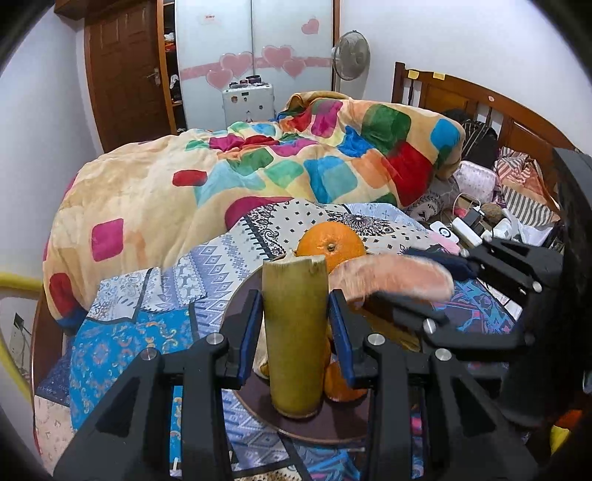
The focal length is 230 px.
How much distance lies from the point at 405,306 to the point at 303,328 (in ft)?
0.195

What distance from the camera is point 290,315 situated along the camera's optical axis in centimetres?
10.6

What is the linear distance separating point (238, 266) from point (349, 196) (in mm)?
277

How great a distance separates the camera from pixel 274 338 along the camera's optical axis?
0.369ft

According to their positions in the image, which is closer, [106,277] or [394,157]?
[106,277]

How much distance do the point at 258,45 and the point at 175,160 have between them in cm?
153.8

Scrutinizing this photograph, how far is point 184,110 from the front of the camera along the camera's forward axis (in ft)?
4.735

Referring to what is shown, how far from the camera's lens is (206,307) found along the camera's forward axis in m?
0.214

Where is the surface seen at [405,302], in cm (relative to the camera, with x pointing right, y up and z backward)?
(6.3, -3.7, -11.7)

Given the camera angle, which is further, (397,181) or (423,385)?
(397,181)

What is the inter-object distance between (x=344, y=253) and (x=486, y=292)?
19.9cm

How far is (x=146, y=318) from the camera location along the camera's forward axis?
0.258 m

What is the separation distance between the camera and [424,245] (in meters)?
0.263

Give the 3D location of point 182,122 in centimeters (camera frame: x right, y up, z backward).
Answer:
(-93.3, 94.7, -151.8)

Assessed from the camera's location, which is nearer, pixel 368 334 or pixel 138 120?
pixel 368 334

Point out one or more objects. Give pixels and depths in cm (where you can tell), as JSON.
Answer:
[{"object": "wooden headboard", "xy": [481, 100]}, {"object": "bunched colourful quilt", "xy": [259, 166], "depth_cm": 52.4}, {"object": "wedge", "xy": [392, 281], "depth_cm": 13.1}, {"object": "dark round plate", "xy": [313, 429], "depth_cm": 11.5}]

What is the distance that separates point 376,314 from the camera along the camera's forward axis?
13.8 cm

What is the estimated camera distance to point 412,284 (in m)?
0.122
